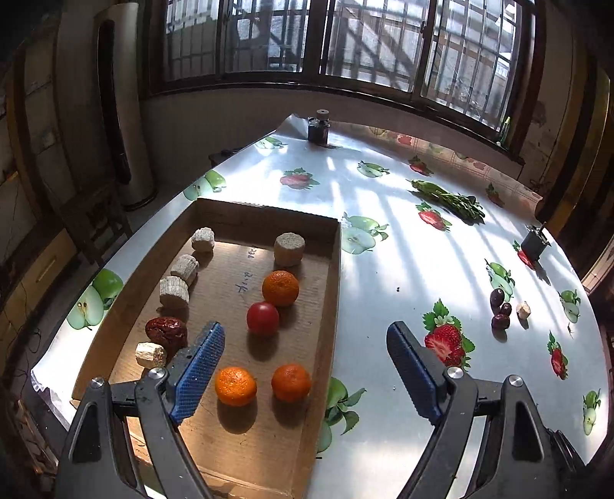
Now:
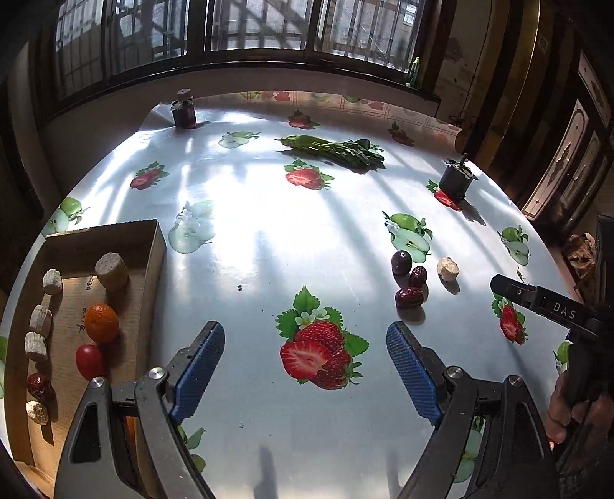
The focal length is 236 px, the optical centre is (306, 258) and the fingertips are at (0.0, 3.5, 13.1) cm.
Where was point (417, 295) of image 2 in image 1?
[506, 321]
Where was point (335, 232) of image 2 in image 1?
[455, 266]
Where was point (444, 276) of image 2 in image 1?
[521, 314]
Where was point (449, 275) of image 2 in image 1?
[524, 314]
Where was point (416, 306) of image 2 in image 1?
[503, 329]
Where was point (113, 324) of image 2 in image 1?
[296, 292]
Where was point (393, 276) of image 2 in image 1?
[490, 306]
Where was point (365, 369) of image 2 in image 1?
[472, 363]
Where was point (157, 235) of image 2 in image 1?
[338, 232]
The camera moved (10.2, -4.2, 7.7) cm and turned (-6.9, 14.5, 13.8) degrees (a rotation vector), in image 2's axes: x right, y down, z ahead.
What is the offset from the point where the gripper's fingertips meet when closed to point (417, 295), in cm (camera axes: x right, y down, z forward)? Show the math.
Same point in image 1: (506, 321)
Lens distortion: significant, but it mostly cancels in the depth
With the camera's turn undone = (506, 321) rotated by (6.9, -14.5, -13.8) degrees = (423, 250)
Disparity in y = 250 - 295 = -45 px
Pixels from centre = 250 - 258 = -8 px
Depth = (focal length × move down - pixels from centre × move ahead) / disparity = (236 × (-4.2) - (-8) × 7.7) / (-45) = (-991.2 - (-61.6)) / (-45) = -929.6 / (-45) = 20.7 cm
Right of the camera ≈ 10.7 cm
Down from the camera ≈ 3.6 cm
From the fingertips = (right, down, depth) - fingertips = (10.7, 3.6, 20.7) - (0.0, 3.5, 13.1) = (10.7, 0.1, 7.6) cm
If I closed now, would that point be between the fingertips? no
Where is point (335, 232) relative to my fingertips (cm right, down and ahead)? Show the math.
Same point in image 1: (455, 266)
Lens distortion: too large to triangulate
Depth by eye ≈ 27.2 cm
Right of the camera = (x - centre x) × depth / focal length = (335 - 306) × 27.2 / 236 = 3.3 cm
Down from the camera = (y - centre y) × depth / focal length = (232 - 258) × 27.2 / 236 = -3.0 cm
From the fingertips = (right, down, depth) - fingertips = (3.3, -3.0, 27.2) - (0.0, 3.5, 13.1) = (3.3, -6.5, 14.1) cm
If I closed now, would that point be between the fingertips? no
